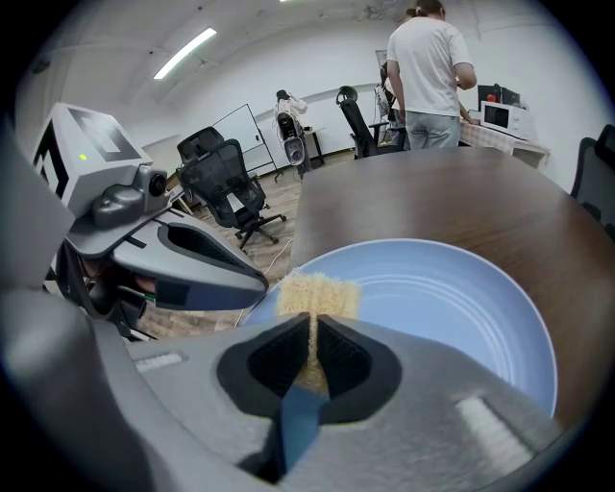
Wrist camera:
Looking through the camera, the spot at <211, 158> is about 87 cm away.
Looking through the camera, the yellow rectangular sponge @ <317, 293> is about 12 cm away.
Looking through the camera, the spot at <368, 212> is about 22 cm away.
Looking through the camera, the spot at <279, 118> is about 196 cm away.
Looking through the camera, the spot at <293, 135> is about 219 cm away.
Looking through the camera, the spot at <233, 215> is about 119 cm away.
